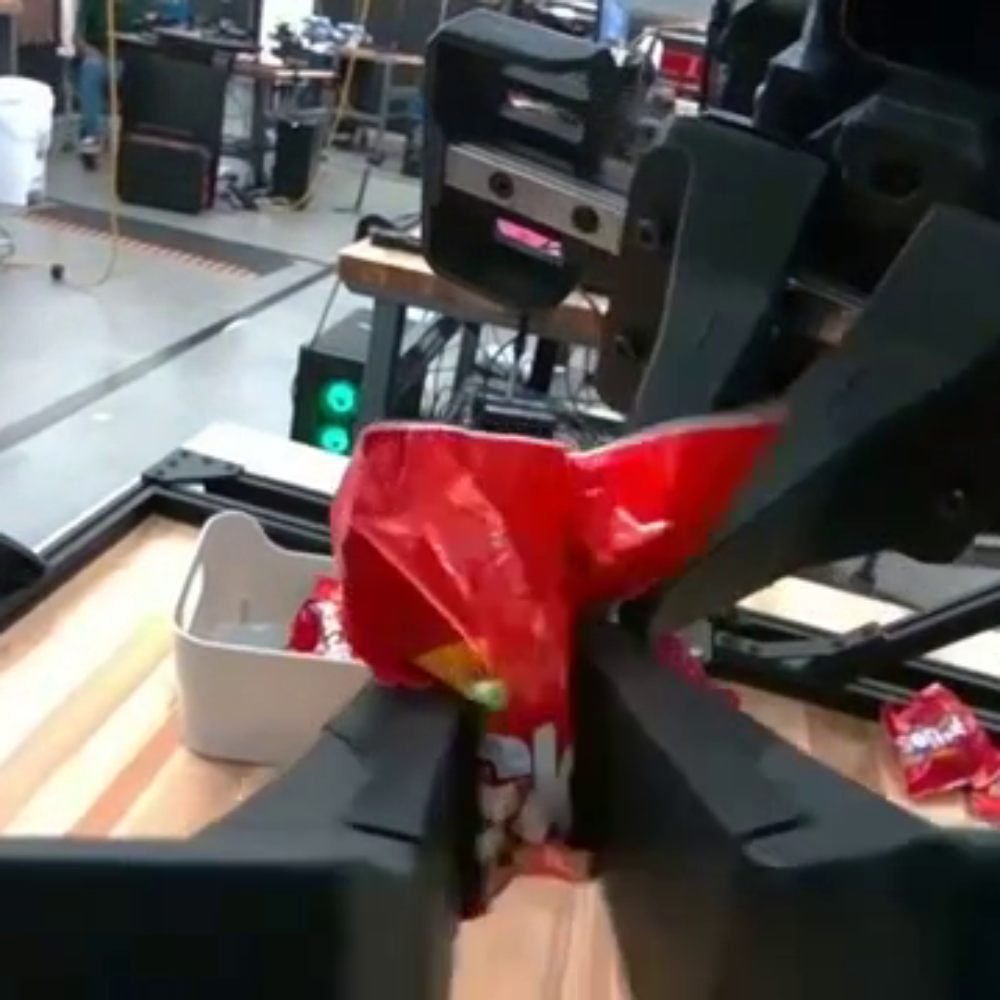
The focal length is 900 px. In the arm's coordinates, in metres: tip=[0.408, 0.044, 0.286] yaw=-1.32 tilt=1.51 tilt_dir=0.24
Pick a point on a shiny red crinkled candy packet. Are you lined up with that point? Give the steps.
Shiny red crinkled candy packet: at (509, 568)
Spot straight below the gripper: (530, 664)
Gap right in the picture ≈ -0.007 m
Gap up in the picture ≈ -0.012 m (measured in the arm's xy plane; from this camera angle, the point appears above the landing spot)
Picture right, in the arm's axes = (cos(yaw), sin(yaw)) = (cos(-1.32), sin(-1.32)) = (0.248, -0.969)
Picture up, in the arm's axes = (-sin(yaw), cos(yaw)) = (0.969, 0.248)
Move = gap right × picture right + gap up × picture up = -0.007 × (0.248, -0.969) + (-0.012) × (0.969, 0.248) = (-0.013, 0.004) m
Target = tip + move = (0.408, 0.044) + (-0.013, 0.004) = (0.395, 0.048) m
Distance to move = √((-0.013)² + 0.004²) = 0.014 m
Lined up (within 0.02 m)? 0.014 < 0.02, so yes
